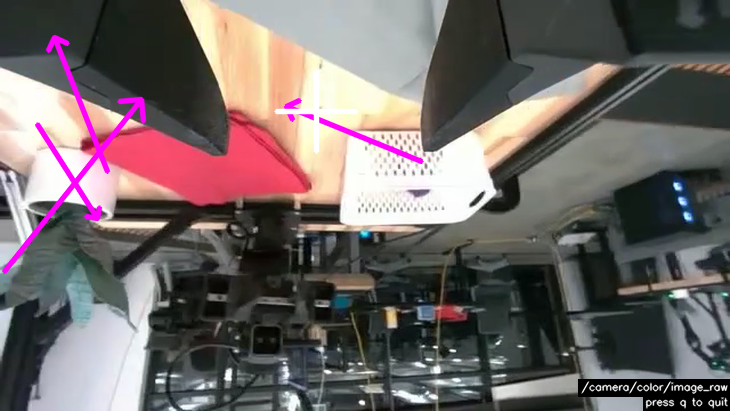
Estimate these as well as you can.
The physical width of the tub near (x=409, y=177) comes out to 0.18 m.
